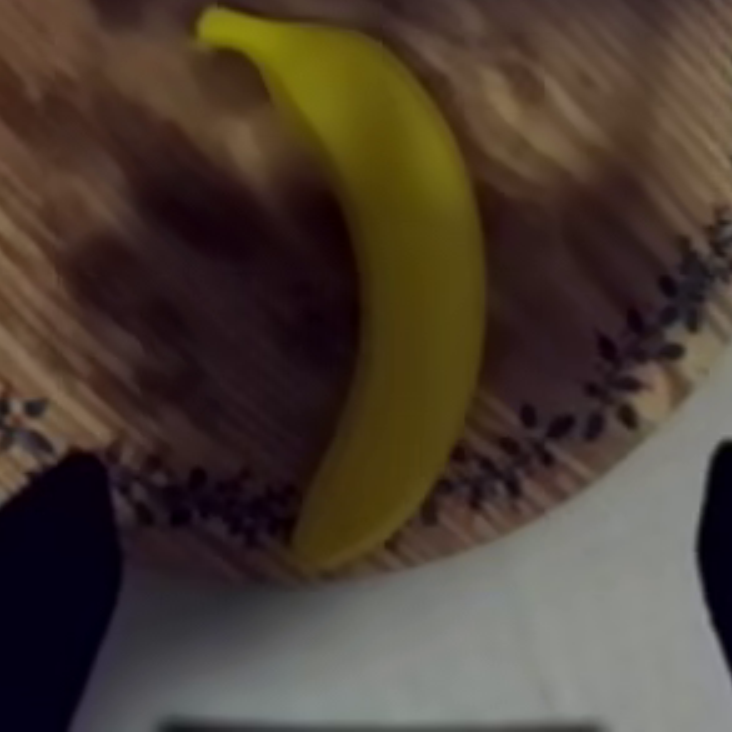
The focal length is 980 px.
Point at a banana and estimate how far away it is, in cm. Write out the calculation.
Pixel: (346, 91)
Endpoints: (320, 26), (409, 518)
Span in the image = sqrt((409 - 320)**2 + (518 - 26)**2) = 500 px
Actual span ~ 12.6 cm
Depth = focal length * actual span / span in the image = 980 * 12.6 / 500 = 24.7 cm
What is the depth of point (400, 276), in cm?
23.1
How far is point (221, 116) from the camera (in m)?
0.25
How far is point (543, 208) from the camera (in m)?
0.27
